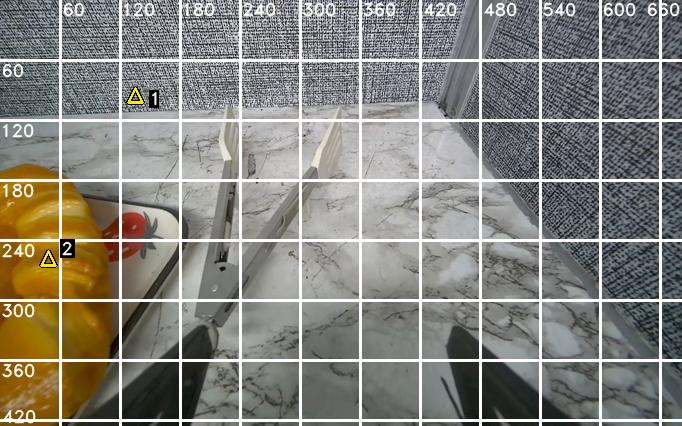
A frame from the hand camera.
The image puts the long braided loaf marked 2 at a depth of 0.145 m.
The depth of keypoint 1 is 0.410 m.
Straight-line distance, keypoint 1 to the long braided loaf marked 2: 0.374 m.
